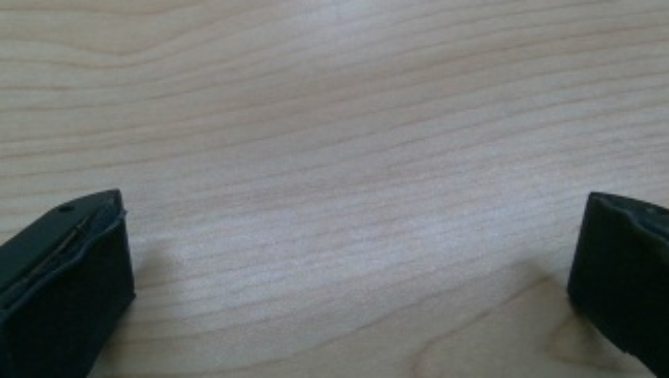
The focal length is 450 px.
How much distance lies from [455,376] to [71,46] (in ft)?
0.46

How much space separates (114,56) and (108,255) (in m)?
0.08

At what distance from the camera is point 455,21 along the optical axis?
0.15m

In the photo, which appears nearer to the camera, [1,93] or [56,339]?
[56,339]

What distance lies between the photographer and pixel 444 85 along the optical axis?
135 millimetres

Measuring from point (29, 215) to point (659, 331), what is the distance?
0.443 ft

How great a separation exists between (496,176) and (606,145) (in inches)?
1.34

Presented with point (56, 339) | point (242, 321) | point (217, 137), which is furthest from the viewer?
point (217, 137)

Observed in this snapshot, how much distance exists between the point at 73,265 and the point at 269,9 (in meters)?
0.11

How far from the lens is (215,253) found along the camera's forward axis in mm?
108

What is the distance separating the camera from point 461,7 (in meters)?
0.15

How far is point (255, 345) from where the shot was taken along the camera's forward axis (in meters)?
0.10

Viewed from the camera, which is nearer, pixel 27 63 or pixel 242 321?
pixel 242 321

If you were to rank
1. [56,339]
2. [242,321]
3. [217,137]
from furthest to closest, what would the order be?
[217,137]
[242,321]
[56,339]

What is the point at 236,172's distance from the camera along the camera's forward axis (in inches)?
4.64

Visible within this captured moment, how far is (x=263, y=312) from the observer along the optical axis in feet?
0.34

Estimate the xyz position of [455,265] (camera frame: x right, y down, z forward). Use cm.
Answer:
(2.9, 1.9, 11.1)

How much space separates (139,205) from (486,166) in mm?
93

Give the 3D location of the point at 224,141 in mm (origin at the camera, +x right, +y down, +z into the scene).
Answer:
(-30, -13, 121)

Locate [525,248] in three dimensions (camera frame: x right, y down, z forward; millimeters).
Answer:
(47, 15, 115)

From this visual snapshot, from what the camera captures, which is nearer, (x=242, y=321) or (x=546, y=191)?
(x=242, y=321)

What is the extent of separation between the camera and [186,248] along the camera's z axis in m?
0.11

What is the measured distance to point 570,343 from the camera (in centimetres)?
10.5
